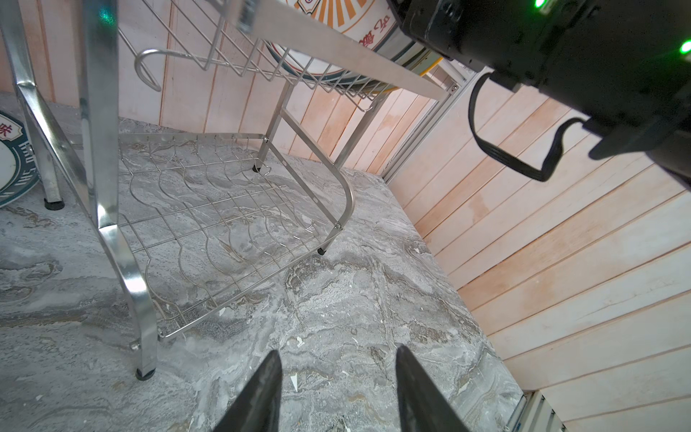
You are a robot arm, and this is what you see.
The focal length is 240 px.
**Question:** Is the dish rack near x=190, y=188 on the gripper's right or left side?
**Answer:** Relative to the gripper, the dish rack near x=190, y=188 is on the left.

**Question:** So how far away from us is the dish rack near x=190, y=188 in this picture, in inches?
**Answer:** From where the picture was taken, the dish rack near x=190, y=188 is about 16.2 inches away.

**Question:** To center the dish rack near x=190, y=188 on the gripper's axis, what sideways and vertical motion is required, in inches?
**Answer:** The in-plane displacement from the gripper axis to the dish rack near x=190, y=188 amounts to 10.0 inches left and 2.0 inches down.

